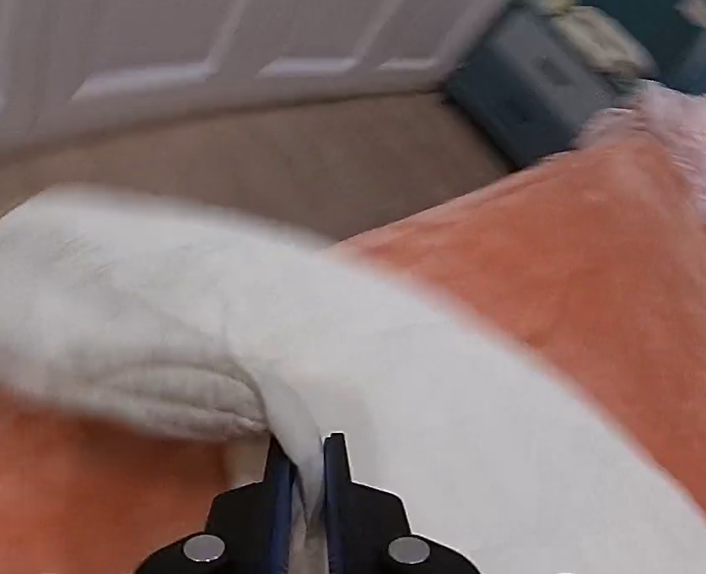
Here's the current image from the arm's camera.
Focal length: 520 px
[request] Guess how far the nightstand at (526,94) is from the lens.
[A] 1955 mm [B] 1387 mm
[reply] B
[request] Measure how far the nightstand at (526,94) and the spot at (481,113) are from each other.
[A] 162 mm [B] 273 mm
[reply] A
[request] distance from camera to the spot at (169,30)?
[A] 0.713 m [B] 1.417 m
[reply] A
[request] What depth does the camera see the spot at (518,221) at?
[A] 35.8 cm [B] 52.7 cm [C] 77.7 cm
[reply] A
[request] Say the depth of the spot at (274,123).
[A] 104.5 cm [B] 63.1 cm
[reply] A
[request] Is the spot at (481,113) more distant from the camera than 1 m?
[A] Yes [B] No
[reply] A
